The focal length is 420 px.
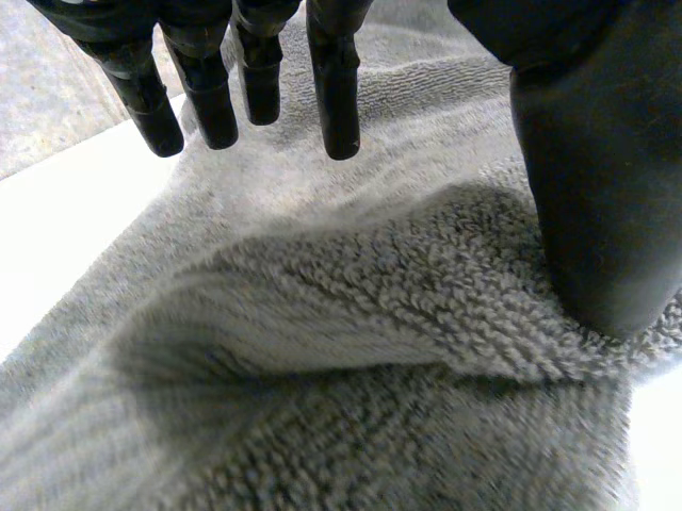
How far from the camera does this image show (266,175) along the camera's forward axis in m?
0.266

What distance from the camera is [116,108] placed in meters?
0.640

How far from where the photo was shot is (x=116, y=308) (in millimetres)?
183

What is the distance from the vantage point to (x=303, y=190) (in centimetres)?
24.3

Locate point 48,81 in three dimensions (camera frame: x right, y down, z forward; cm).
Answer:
(-40.8, -24.8, 57.7)

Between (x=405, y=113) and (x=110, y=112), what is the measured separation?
55.8cm

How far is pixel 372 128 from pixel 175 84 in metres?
0.551

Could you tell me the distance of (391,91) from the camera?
0.273m

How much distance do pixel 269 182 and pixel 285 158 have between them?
0.026 meters

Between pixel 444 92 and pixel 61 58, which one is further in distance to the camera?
pixel 61 58

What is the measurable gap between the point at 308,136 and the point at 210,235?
10.5 cm

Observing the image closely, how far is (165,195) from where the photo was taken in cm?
24.6

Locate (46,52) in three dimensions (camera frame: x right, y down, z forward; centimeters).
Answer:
(-40.3, -28.2, 56.6)

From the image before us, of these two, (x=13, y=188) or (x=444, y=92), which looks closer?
(x=444, y=92)

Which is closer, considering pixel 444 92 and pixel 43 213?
pixel 444 92

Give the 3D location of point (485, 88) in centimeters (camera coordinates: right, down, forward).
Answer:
(9.1, -10.8, 26.4)

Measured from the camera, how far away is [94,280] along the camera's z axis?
7.72 inches

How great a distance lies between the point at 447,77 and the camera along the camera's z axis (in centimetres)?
27.0

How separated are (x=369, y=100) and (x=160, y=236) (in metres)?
0.156

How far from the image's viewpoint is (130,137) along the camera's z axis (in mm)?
567

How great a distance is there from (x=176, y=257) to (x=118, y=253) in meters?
0.029
